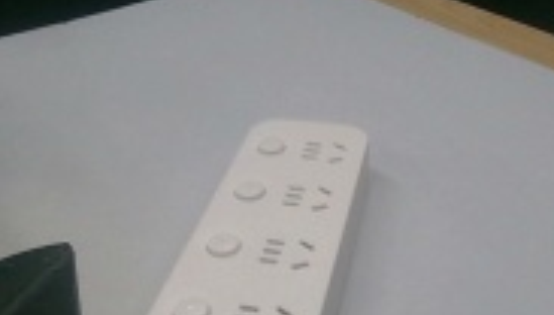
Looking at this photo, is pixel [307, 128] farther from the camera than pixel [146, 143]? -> no
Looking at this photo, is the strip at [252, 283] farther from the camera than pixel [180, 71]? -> no
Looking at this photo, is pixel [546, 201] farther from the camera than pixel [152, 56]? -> no
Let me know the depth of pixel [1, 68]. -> The estimated depth of pixel [1, 68] from the camera is 0.541m.
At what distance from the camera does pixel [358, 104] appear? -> From where the picture was taken, pixel [358, 104] is about 0.471m away.
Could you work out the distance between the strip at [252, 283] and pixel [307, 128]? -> The 3D distance between the strip at [252, 283] and pixel [307, 128] comes to 0.130m.
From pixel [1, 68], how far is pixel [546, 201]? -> The direct distance between pixel [1, 68] and pixel [546, 201] works out to 0.421m.
